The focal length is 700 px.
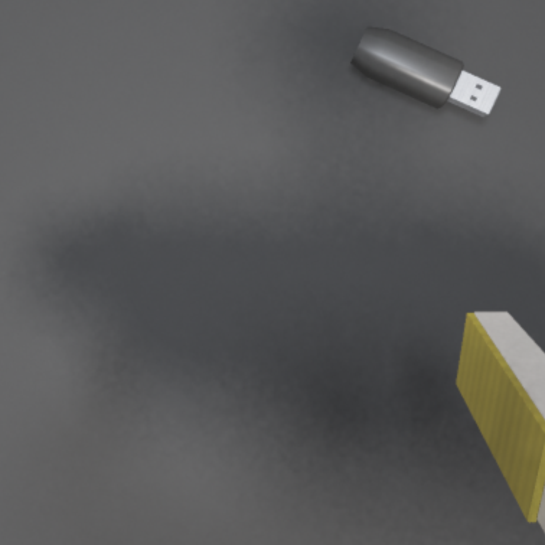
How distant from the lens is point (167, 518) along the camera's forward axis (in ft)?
0.675

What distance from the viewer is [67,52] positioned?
7.97 inches

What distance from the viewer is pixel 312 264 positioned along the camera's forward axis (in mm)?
205

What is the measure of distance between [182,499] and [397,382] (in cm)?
7.1

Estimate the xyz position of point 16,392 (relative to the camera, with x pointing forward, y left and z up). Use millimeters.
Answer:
(204, 75, -35)

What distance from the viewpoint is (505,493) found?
0.208m

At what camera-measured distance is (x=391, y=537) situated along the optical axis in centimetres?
20.7

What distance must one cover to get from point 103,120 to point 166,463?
102 millimetres

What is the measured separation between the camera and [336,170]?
20.5cm

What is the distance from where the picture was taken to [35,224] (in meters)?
0.203

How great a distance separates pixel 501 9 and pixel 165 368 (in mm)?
143

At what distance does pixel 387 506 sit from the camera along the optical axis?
0.679 ft

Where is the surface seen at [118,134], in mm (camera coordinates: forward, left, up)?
(203, 45, 41)

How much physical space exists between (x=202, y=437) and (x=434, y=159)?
0.105m
